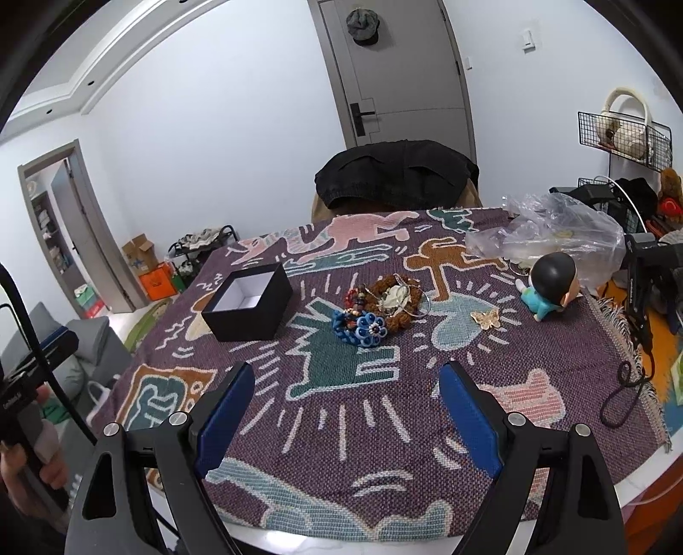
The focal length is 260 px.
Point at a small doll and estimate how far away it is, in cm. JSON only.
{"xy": [553, 278], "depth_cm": 22.9}
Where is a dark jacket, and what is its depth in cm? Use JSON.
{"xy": [401, 174], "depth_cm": 71.9}
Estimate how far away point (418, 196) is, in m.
0.692
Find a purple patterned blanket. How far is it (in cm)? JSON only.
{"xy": [347, 445], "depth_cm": 21.9}
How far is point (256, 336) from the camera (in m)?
0.361
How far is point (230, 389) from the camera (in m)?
0.088
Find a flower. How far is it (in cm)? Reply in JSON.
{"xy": [371, 330], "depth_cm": 30.0}
